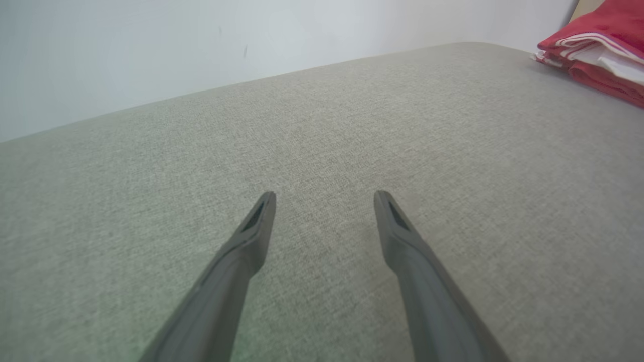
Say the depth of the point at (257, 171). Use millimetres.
145mm
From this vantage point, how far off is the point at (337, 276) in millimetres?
101mm
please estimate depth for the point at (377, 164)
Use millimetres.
151mm
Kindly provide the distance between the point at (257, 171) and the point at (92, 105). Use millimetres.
410mm
